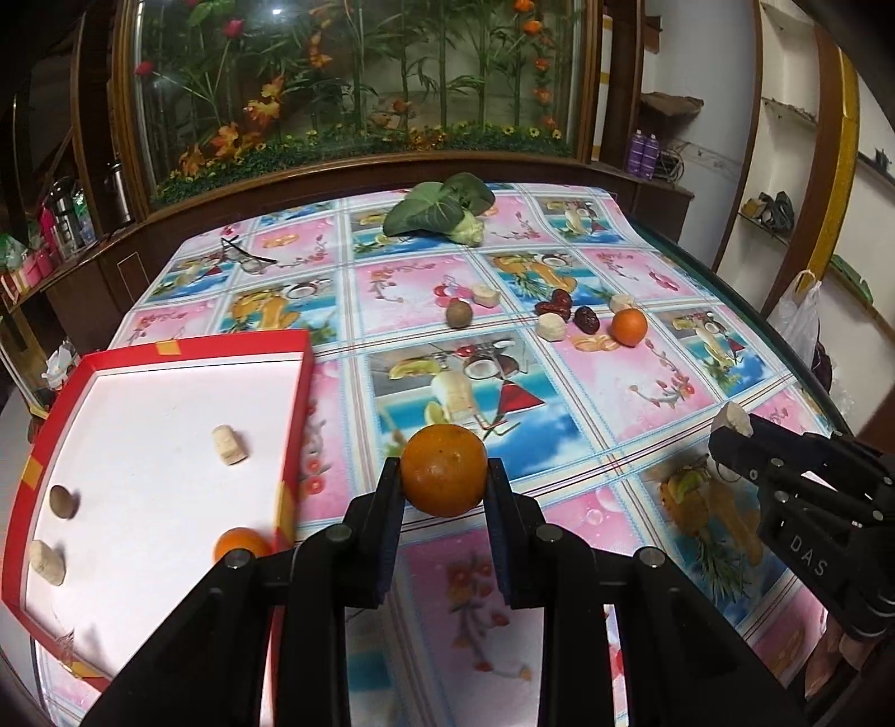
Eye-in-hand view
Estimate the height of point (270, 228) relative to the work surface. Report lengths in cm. 1.5
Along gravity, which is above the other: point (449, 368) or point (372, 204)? point (372, 204)
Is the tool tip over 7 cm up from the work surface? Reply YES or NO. NO
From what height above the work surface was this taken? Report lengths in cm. 16.5
